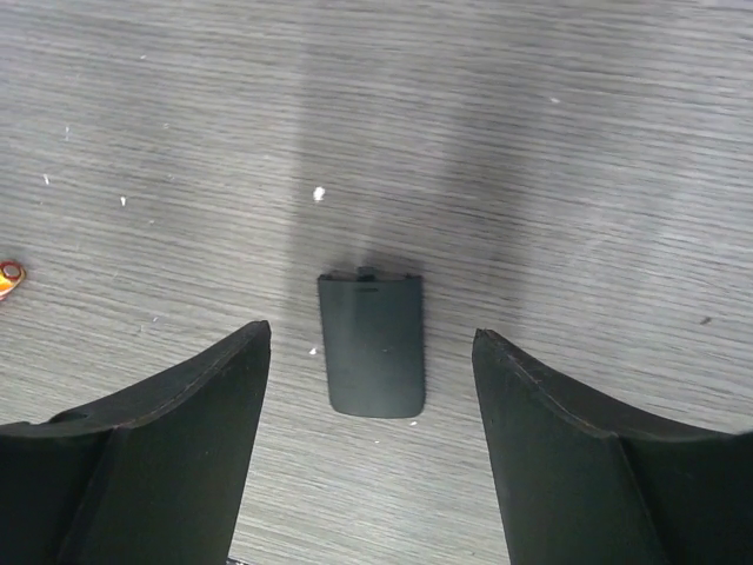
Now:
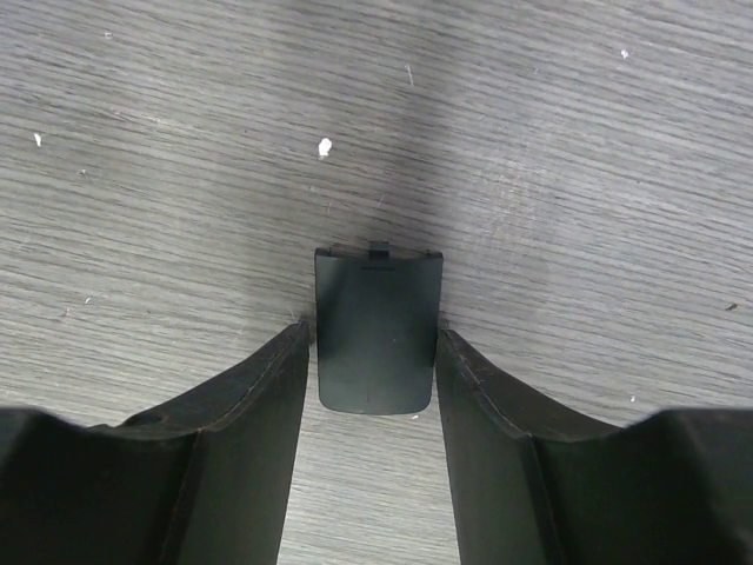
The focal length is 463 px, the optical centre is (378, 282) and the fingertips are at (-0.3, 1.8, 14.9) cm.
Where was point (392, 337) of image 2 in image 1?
[383, 347]
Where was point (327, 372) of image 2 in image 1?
[334, 379]
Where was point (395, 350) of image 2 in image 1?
[387, 359]
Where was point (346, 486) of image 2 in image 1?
[359, 487]
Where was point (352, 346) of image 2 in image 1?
[351, 356]
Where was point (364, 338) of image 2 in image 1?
[360, 349]
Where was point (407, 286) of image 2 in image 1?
[391, 304]
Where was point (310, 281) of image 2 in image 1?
[315, 302]
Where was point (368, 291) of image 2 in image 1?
[358, 308]
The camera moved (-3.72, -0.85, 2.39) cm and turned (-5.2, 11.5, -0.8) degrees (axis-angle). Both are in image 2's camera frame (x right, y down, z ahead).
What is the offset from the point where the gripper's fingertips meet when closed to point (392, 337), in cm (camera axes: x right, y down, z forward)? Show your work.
Match in image 1: (383, 347)
Lens distortion: small
Without the rotation = (383, 347) rotated by (5.2, -11.5, 0.8) degrees = (289, 305)
Parallax in x = 289 - 392 = -103 px
Pixels from centre = 289 - 378 = -89 px
Depth = (focal length * move right - pixels from centre * move ahead) / parallax = (463 * (-3.72) - (-89) * 2.39) / (-103) = (-1722.36 - (-212.71)) / (-103) = -1509.65 / (-103) = 14.7 cm
Right of the camera = (x - centre x) * depth / focal length = (392 - 378) * 14.7 / 463 = 0.4 cm
Down from the camera = (y - centre y) * depth / focal length = (337 - 282) * 14.7 / 463 = 1.7 cm
From the fingertips = (right, down, depth) - fingertips = (0.4, 1.7, 14.7) - (-0.3, 1.8, 14.9) = (0.7, -0.1, -0.2) cm
Between the fingers? yes
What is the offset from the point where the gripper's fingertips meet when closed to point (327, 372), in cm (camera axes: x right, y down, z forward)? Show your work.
Match in image 1: (334, 379)
Lens distortion: small
Without the rotation = (334, 379) rotated by (5.2, -11.5, 0.8) degrees = (237, 337)
Parallax in x = 237 - 327 = -90 px
Pixels from centre = 237 - 378 = -141 px
Depth = (focal length * move right - pixels from centre * move ahead) / parallax = (463 * (-3.72) - (-141) * 2.39) / (-90) = (-1722.36 - (-336.99)) / (-90) = -1385.37 / (-90) = 15.4 cm
Right of the camera = (x - centre x) * depth / focal length = (327 - 378) * 15.4 / 463 = -1.7 cm
Down from the camera = (y - centre y) * depth / focal length = (372 - 282) * 15.4 / 463 = 3.0 cm
From the fingertips = (right, down, depth) - fingertips = (-1.7, 3.0, 15.4) - (-0.3, 1.8, 14.9) = (-1.4, 1.2, 0.5) cm
Between the fingers? maybe
